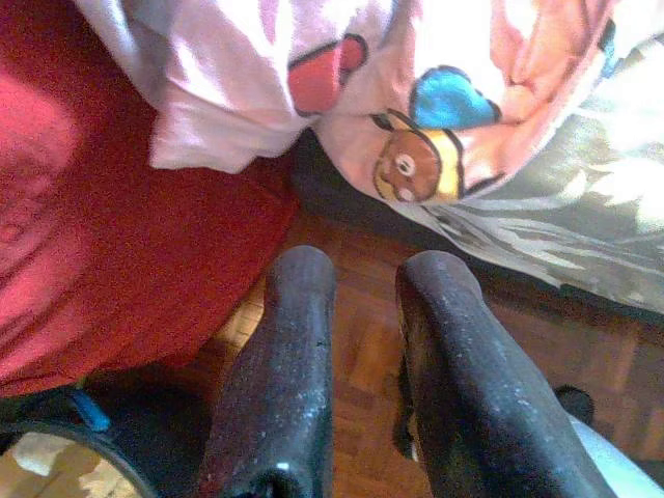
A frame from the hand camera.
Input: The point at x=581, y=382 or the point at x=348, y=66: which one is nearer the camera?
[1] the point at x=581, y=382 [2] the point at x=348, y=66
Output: [2]
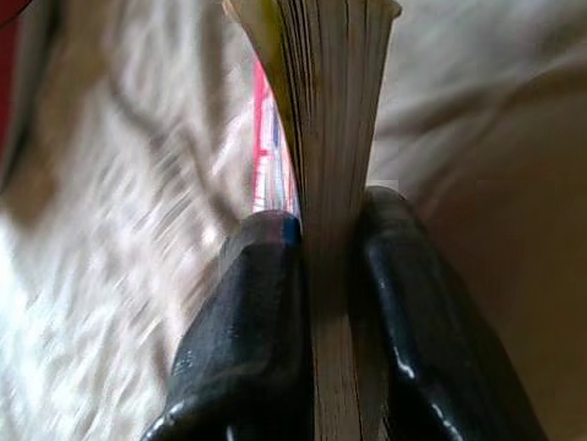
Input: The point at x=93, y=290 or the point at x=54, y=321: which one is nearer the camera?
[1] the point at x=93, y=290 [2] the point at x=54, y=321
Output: [1]
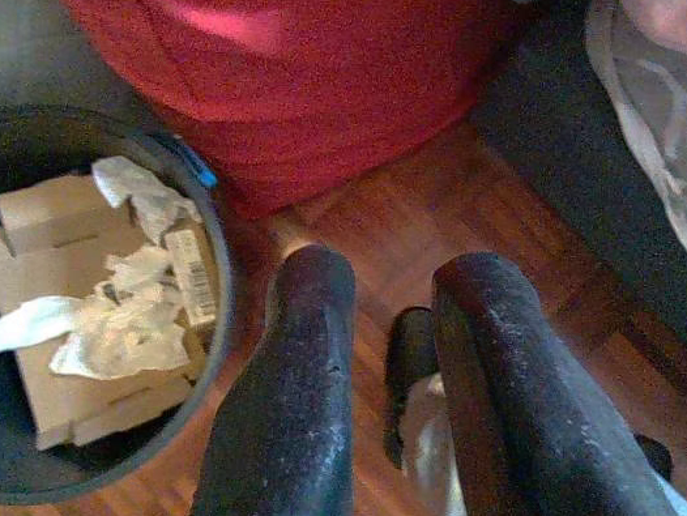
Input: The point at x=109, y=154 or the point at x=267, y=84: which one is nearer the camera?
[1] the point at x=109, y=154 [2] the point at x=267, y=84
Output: [2]
